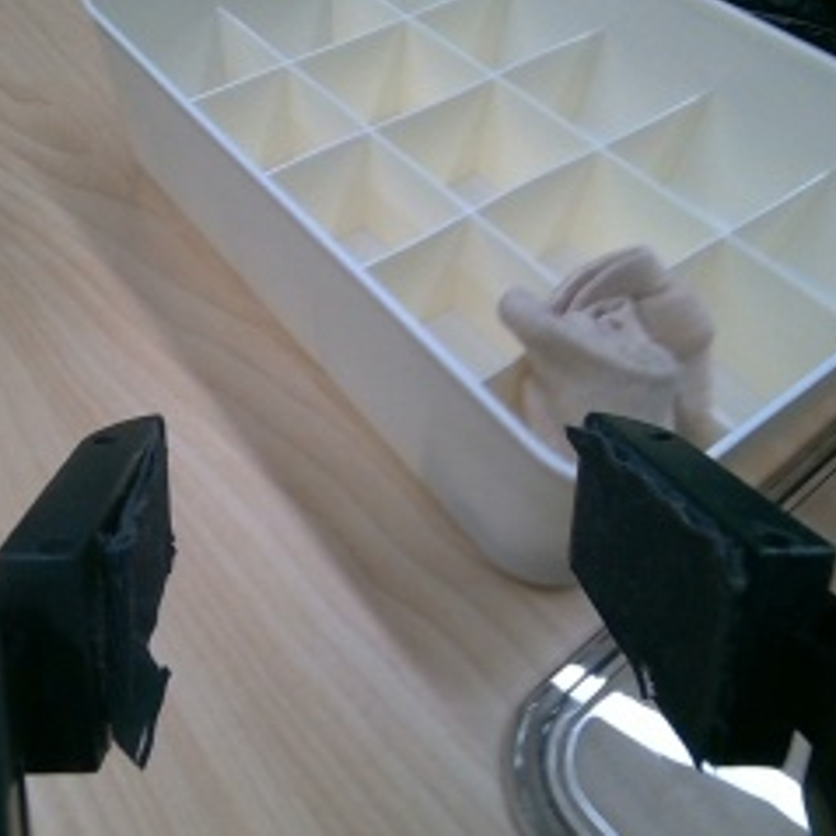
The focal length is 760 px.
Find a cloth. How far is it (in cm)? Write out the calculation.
Position in the image: (620, 337)
Edge pixels: (527, 359), (712, 341)
Size in pixels = sqrt((712 - 527)**2 + (359 - 341)**2) = 186 px
Actual size ~ 5.1 cm
Depth = focal length * actual size / size in pixels = 760 * 5.1 / 186 = 20.8 cm
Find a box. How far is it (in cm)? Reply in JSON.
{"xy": [753, 166], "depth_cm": 29.8}
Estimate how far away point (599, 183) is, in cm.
28.8
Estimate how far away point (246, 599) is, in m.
0.235
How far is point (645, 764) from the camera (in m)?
0.207
